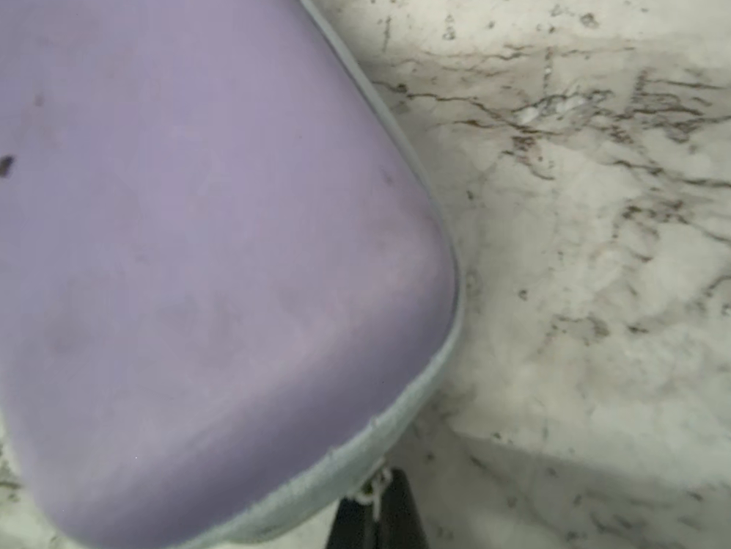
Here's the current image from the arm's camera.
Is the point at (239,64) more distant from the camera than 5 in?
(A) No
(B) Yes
A
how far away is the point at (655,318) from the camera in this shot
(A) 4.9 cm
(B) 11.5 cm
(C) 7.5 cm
B
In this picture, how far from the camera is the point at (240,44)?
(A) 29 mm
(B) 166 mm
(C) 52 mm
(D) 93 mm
D
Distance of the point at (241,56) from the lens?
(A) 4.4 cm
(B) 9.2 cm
B
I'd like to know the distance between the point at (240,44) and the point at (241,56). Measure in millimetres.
3 mm
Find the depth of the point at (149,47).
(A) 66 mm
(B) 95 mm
B
